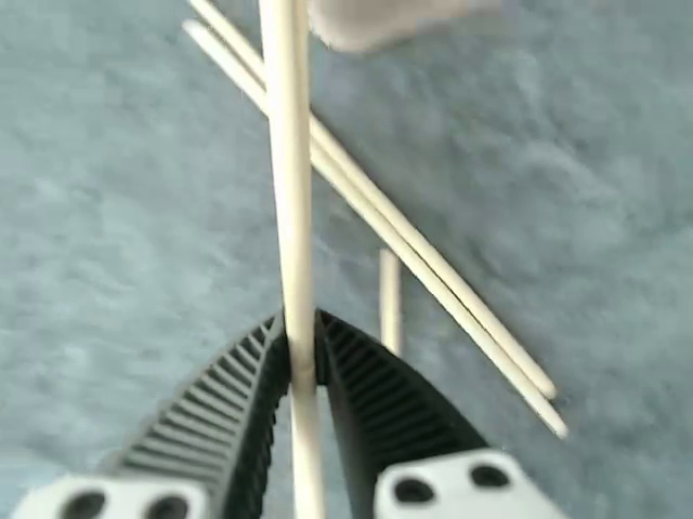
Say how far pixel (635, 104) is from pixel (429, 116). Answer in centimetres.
Approx. 7.2 cm.
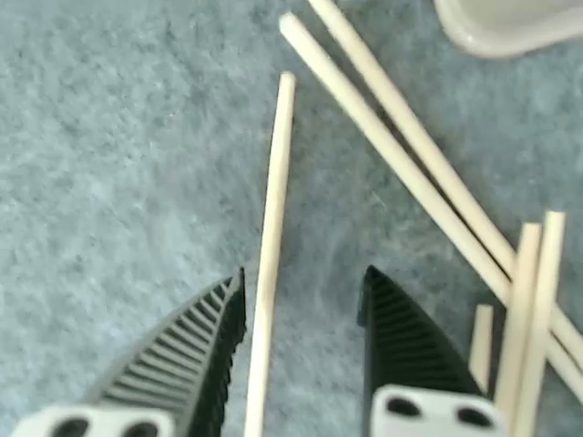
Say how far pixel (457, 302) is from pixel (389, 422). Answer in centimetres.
Approx. 7.1 cm.
